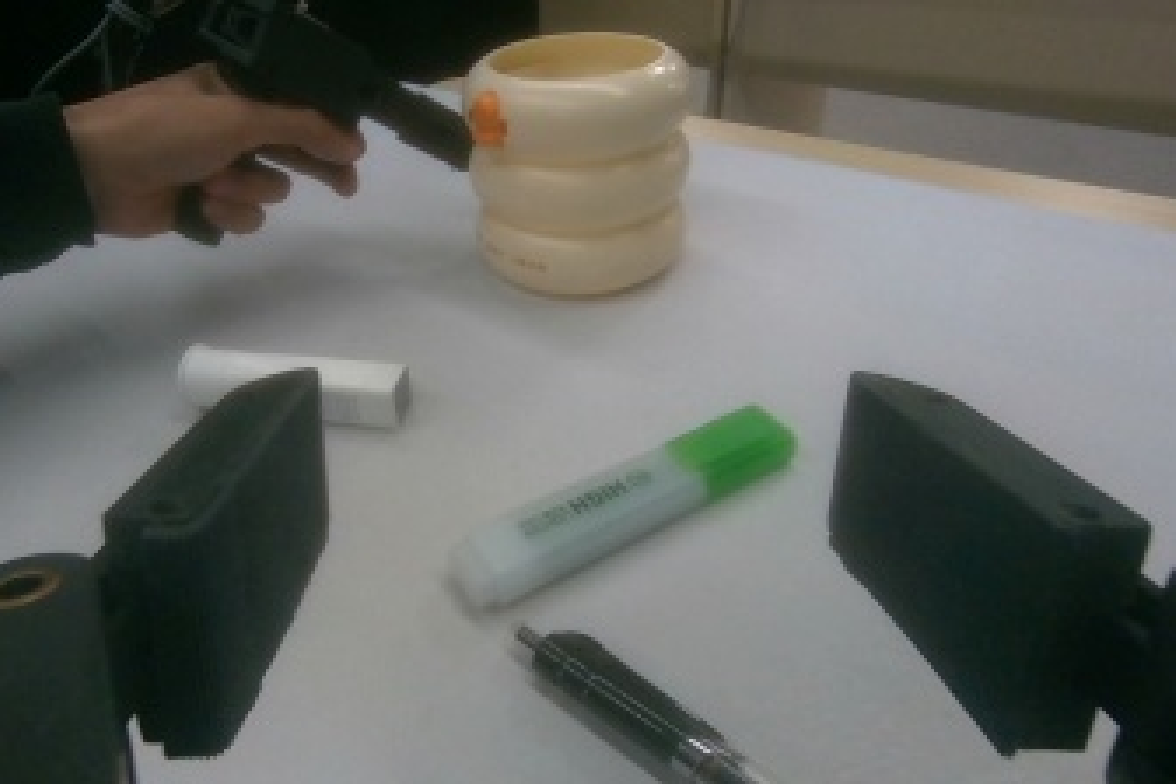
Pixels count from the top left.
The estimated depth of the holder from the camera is 31.4 centimeters.
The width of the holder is 9.6 centimeters.
